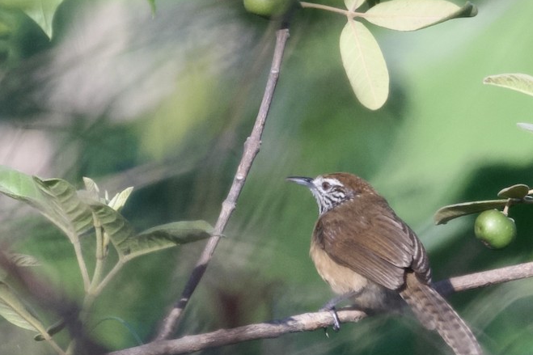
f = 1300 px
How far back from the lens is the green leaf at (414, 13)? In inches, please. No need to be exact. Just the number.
24
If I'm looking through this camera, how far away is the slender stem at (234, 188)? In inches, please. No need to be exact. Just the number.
23
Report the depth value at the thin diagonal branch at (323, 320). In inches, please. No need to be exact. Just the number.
24
